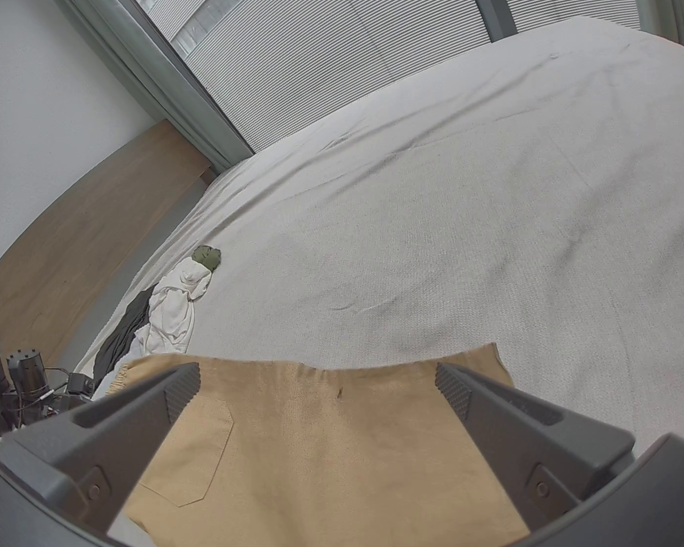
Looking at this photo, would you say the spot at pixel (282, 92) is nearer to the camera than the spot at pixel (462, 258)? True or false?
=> False.
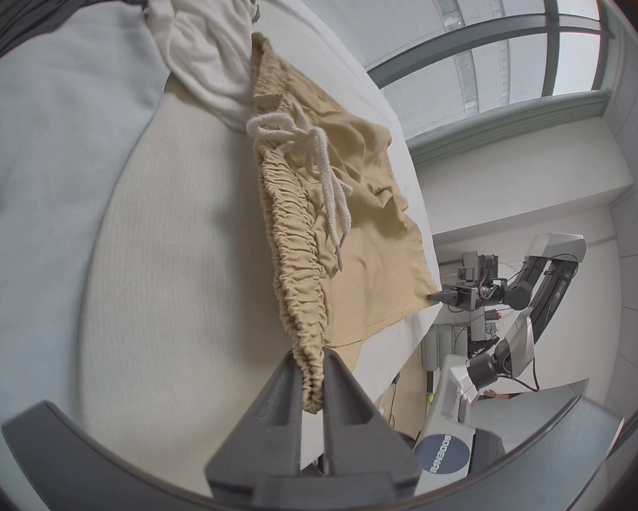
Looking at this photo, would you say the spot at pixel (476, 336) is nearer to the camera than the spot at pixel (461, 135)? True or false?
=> False.
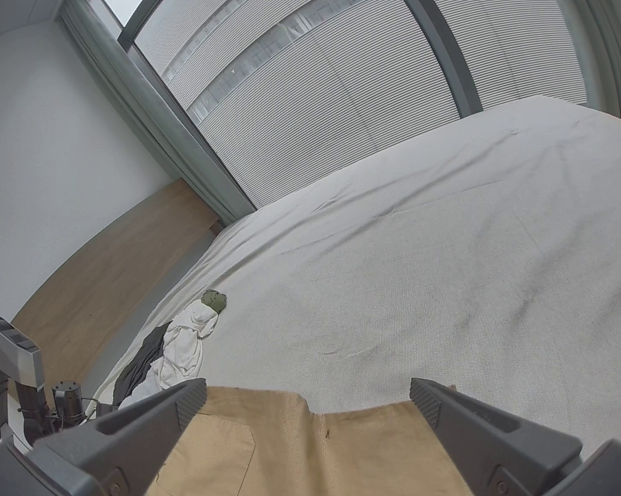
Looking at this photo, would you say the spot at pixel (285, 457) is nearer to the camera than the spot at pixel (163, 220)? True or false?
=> True.
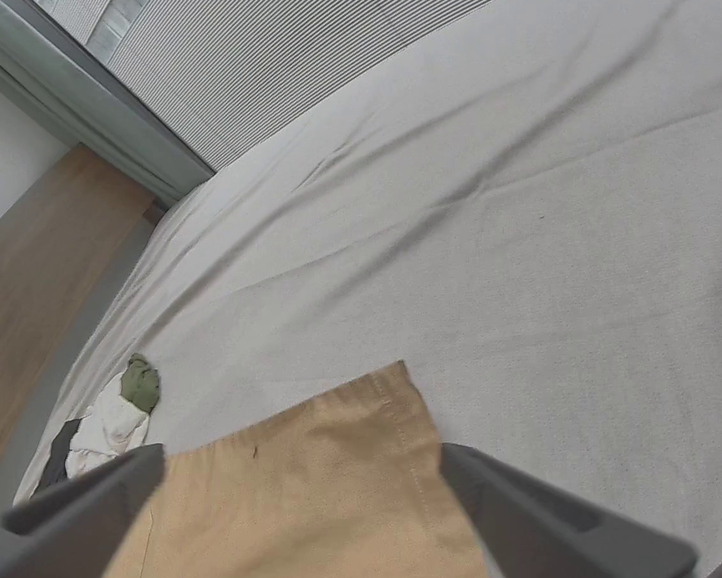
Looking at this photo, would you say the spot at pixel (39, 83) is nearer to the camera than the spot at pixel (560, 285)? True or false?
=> False.
